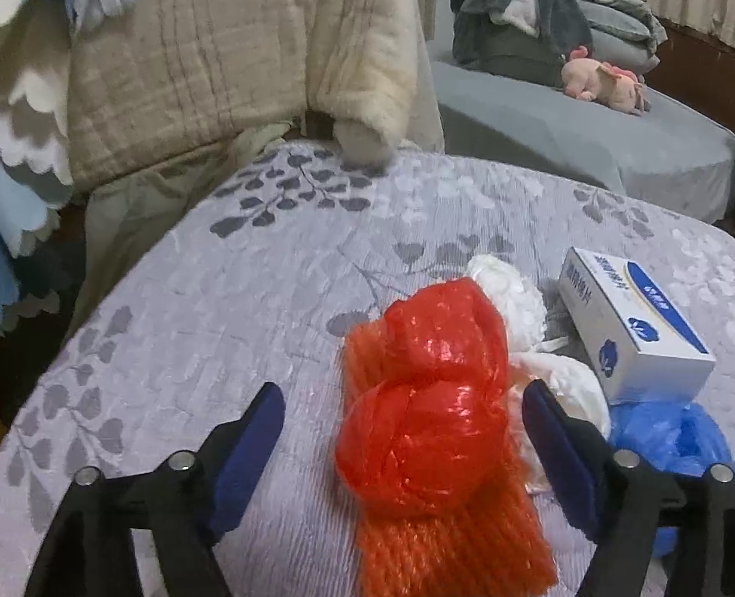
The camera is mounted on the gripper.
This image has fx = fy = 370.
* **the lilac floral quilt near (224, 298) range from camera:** 21.2 cm
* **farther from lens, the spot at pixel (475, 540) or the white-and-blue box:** the white-and-blue box
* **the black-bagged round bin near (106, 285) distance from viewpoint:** black-bagged round bin not found
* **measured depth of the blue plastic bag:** 10.1 cm
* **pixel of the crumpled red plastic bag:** (433, 405)
